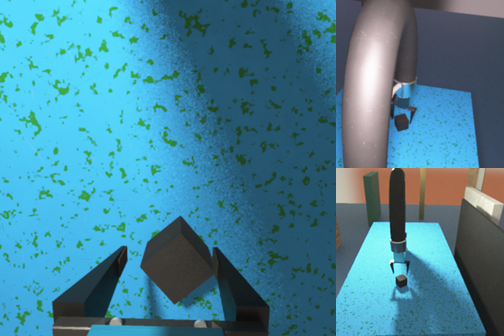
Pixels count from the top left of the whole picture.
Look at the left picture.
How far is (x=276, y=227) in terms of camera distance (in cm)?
20.5

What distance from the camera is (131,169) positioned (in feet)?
0.67

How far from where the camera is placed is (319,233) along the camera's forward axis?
8.02 inches

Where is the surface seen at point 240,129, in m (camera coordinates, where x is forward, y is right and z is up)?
(0.195, 0.066, 0.035)

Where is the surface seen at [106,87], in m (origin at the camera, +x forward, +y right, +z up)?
(0.196, -0.054, 0.071)

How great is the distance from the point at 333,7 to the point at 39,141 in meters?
0.28

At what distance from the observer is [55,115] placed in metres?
0.20

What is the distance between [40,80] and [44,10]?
58 millimetres

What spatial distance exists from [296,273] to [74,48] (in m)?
0.29

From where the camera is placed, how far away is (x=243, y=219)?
20.5cm

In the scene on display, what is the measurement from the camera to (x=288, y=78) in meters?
0.19

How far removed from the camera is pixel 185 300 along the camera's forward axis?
0.22 meters

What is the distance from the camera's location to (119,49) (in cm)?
19.1
